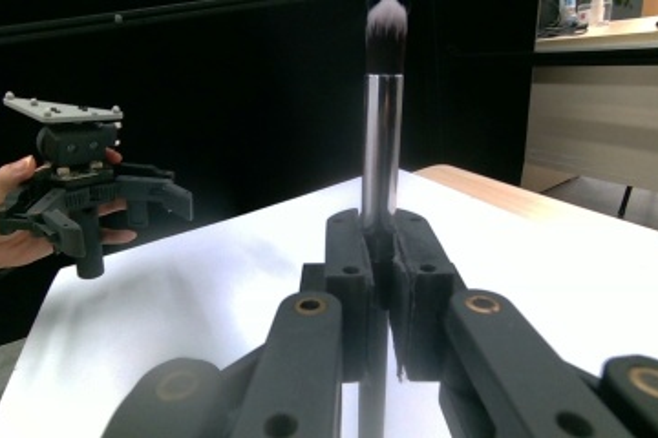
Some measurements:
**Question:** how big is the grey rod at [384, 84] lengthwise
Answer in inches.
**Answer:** 1.3 inches

